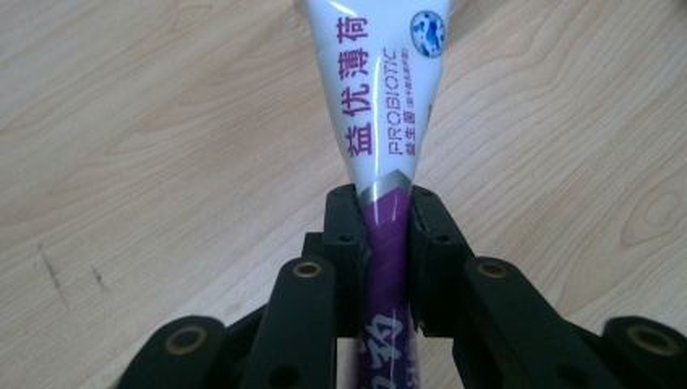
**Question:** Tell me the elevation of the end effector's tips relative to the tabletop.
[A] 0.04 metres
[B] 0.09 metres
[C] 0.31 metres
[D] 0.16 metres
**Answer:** B

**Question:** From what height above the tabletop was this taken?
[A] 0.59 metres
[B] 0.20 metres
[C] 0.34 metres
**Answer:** B

